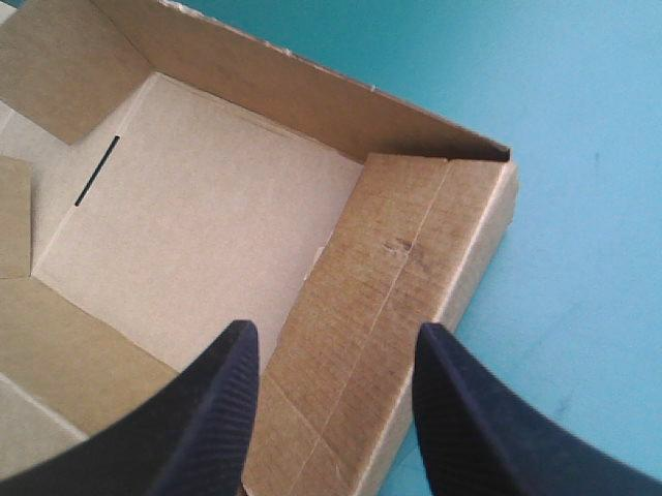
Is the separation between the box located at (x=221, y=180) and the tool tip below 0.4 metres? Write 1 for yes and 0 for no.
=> 1
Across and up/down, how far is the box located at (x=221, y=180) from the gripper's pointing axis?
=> left: 0.077 metres; down: 0.024 metres
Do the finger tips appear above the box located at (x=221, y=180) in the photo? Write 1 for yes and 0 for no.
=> 0
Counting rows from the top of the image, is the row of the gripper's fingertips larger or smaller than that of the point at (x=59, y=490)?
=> smaller
